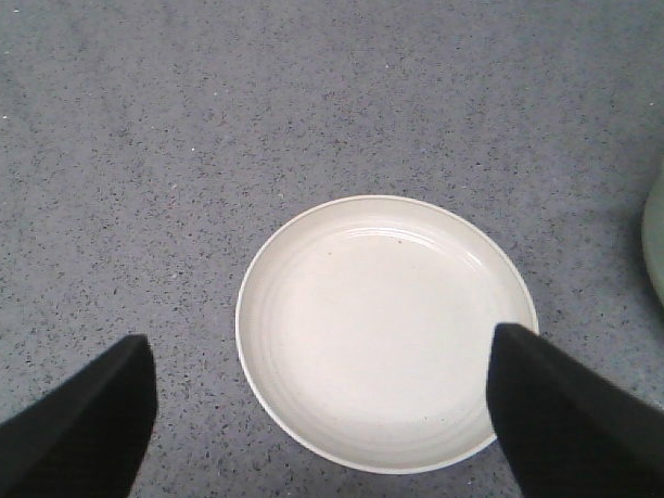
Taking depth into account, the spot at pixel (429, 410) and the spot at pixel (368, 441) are 4.3 centimetres apart.
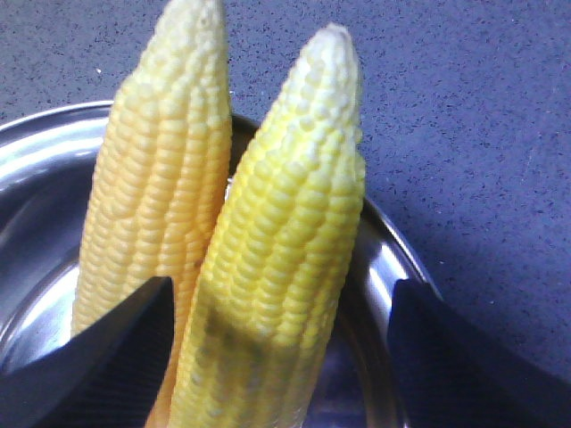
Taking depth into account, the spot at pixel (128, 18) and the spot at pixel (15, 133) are 21.0 centimetres apart.
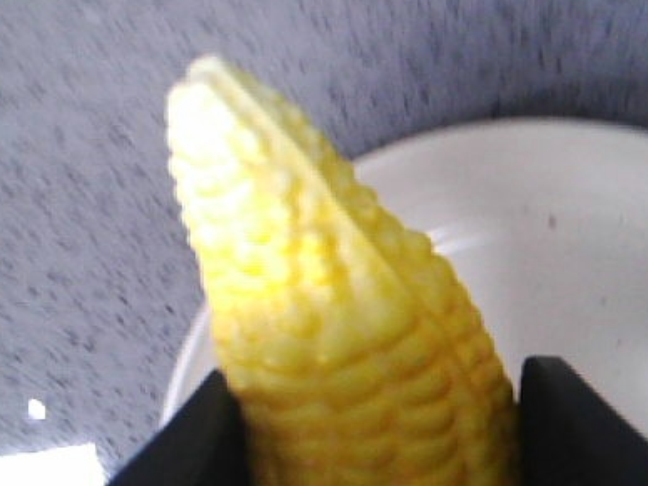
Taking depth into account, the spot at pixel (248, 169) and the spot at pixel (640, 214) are 13.2 centimetres apart.
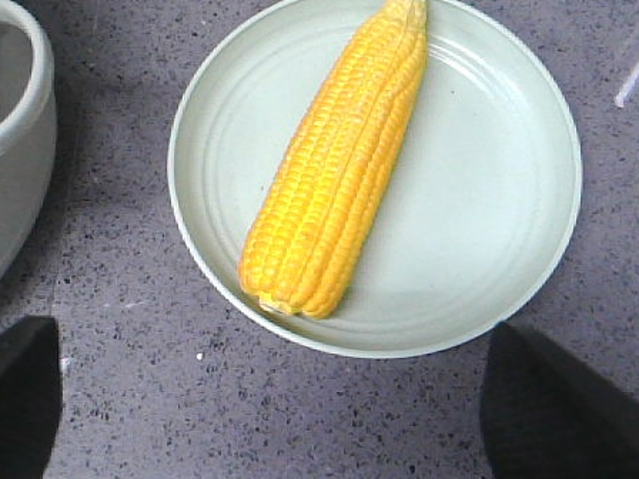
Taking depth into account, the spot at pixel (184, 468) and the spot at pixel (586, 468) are 26.1 centimetres apart.
